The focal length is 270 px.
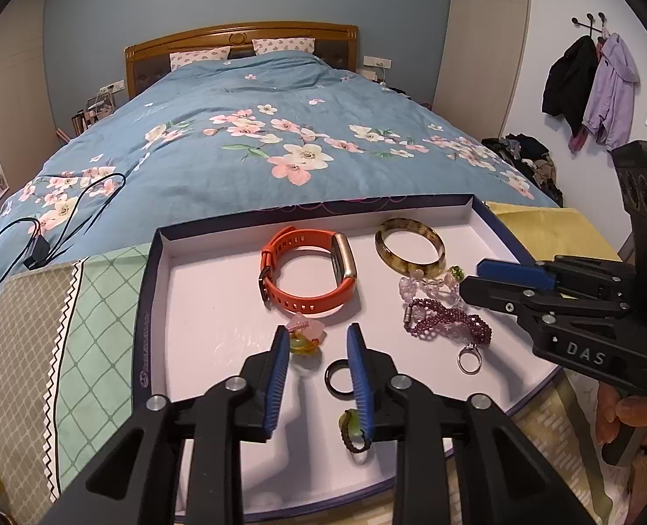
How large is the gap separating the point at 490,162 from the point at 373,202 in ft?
2.331

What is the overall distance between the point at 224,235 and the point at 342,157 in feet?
1.192

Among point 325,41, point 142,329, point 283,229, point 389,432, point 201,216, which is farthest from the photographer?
point 325,41

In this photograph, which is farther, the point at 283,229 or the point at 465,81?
the point at 465,81

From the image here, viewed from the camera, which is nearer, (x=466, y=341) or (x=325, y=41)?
(x=466, y=341)

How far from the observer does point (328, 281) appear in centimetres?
19.0

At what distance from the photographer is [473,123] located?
1.714 meters

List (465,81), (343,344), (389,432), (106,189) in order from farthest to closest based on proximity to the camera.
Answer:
(465,81) > (106,189) > (343,344) > (389,432)

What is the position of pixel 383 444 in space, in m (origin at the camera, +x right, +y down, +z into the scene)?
(0.033, 0.096, 0.116)

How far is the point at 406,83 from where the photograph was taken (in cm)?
197.0

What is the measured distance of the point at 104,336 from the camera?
13.6cm

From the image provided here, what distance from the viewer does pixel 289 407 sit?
0.419ft

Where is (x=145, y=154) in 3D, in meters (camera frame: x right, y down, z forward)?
(-0.400, -0.245, 0.470)

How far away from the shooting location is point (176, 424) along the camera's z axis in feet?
0.197

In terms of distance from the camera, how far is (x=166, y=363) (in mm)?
134

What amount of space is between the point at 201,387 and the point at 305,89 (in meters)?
1.288

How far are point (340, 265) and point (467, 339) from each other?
0.105 m

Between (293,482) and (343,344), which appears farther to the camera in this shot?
(343,344)

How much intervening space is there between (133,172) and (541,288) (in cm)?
65.7

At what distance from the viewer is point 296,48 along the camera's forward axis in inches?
54.74

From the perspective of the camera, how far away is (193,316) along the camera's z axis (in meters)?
0.159

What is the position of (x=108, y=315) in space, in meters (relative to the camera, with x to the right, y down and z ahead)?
(-0.159, 0.039, 0.148)

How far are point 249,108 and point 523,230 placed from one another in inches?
28.76
